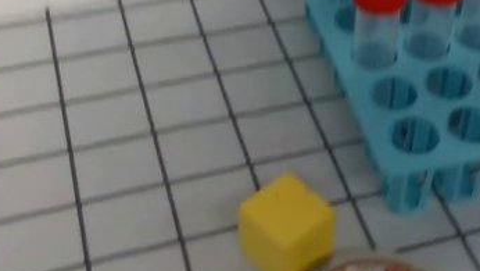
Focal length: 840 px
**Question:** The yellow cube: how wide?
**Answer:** approx. 5.0 cm

